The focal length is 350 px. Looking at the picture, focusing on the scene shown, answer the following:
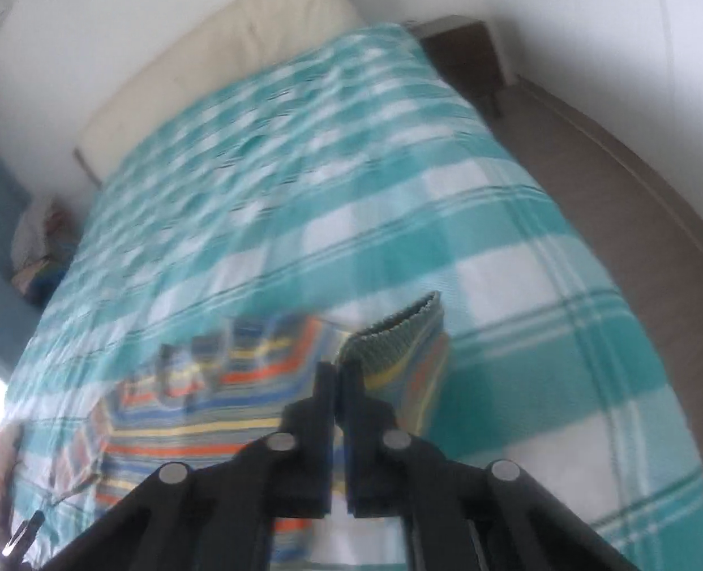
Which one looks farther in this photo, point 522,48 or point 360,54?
point 522,48

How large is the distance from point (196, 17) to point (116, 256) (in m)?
1.189

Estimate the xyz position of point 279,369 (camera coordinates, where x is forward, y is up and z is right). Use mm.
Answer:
(347, -87, -73)

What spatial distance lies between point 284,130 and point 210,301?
0.632 metres

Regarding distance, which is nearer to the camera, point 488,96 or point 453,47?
point 453,47

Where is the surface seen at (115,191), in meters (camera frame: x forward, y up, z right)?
(1.398, 0.467, -1.164)

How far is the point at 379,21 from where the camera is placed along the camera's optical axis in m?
1.287

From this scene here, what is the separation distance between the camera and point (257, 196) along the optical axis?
0.668 meters

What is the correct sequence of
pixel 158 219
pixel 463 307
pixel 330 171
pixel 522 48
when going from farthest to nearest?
1. pixel 522 48
2. pixel 158 219
3. pixel 330 171
4. pixel 463 307

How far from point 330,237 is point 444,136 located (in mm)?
244

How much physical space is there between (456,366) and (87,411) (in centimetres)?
63.4

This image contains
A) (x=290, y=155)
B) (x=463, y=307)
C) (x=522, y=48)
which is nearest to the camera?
(x=463, y=307)

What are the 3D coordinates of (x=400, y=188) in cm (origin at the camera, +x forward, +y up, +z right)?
(44.4, 12.7, 6.5)

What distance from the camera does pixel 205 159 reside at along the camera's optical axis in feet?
3.679

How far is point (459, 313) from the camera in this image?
0.949 feet

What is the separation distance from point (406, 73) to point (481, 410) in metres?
0.865

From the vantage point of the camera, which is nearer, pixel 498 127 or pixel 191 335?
pixel 191 335

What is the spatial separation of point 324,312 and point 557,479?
27.5 centimetres

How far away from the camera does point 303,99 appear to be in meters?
1.024

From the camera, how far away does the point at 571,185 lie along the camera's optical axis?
95.0 cm

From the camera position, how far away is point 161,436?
0.366 metres

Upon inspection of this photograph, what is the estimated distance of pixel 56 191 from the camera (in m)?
1.713

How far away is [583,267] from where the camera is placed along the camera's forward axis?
10.38 inches
